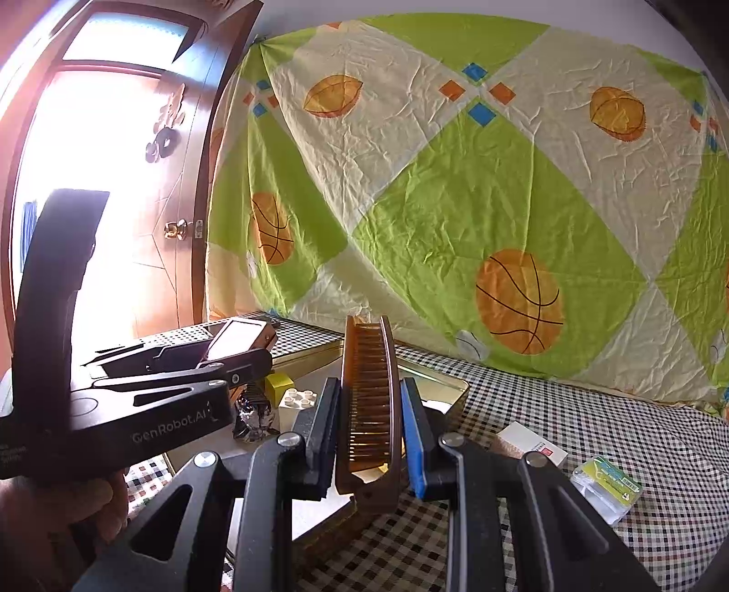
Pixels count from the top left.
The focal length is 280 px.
Find which of the point at (x=346, y=408) and the point at (x=475, y=254) lies farther from the camera.
The more distant is the point at (x=475, y=254).

Find which of the point at (x=333, y=383) and the point at (x=556, y=361) lies farther from the camera.
The more distant is the point at (x=556, y=361).

Find which of the point at (x=433, y=198) and the point at (x=571, y=461) lies farther from the camera.
The more distant is the point at (x=433, y=198).

how far away is the point at (x=357, y=229) from the camera in this shot
Roughly 19.4 inches.

